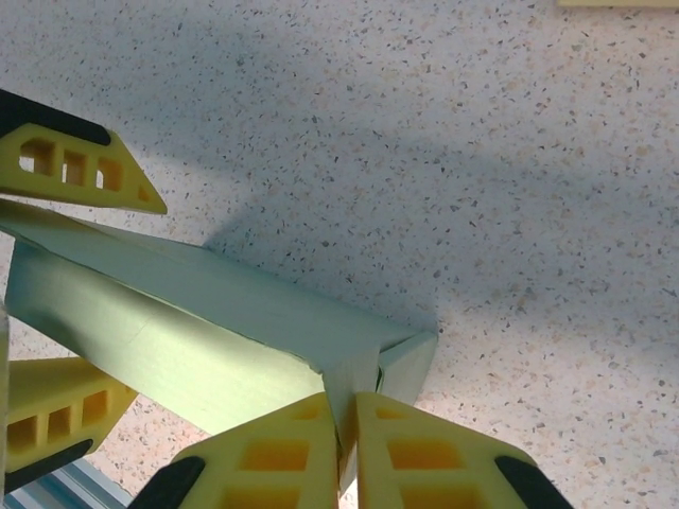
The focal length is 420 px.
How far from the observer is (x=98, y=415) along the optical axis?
0.492 ft

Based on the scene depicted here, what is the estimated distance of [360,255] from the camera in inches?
8.75

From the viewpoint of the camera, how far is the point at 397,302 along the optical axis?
212 millimetres

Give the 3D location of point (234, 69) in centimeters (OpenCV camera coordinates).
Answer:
(-6.9, -12.3, 26.8)

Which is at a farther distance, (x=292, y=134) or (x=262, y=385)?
(x=292, y=134)

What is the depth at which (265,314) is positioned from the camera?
10.6 cm

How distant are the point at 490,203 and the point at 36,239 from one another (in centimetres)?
18.4

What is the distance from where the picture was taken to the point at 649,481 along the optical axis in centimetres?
16.7

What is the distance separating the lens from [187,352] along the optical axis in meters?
0.110

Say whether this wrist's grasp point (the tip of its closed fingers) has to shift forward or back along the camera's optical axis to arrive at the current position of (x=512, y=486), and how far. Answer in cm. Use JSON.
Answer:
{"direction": "back", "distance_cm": 3.8}

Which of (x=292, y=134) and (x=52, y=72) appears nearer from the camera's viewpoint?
(x=292, y=134)

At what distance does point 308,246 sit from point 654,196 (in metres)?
0.165

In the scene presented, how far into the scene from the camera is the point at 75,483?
0.889 feet

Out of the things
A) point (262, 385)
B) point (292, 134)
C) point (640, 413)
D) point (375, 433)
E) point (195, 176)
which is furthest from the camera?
point (195, 176)

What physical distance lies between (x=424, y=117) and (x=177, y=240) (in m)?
0.169

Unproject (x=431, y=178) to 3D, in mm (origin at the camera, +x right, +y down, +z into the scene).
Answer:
(46, -41, 214)

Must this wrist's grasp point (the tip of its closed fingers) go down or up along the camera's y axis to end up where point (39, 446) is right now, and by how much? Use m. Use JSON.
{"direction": "down", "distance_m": 0.025}

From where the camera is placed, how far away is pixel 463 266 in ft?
0.666

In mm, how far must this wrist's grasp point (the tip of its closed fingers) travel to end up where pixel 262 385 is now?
22

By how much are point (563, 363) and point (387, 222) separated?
0.106 meters

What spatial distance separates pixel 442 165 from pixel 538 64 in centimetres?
6.7

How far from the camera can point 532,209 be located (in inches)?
7.70

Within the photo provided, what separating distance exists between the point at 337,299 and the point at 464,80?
13.2cm

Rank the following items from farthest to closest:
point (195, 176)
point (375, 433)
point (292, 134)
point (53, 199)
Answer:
point (195, 176), point (292, 134), point (53, 199), point (375, 433)

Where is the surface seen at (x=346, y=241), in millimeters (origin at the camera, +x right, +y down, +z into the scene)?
(3, -10, 226)

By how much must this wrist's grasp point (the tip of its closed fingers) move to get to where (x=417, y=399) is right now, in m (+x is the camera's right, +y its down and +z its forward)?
(0.036, 0.034, 0.110)

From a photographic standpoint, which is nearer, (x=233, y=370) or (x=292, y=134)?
(x=233, y=370)
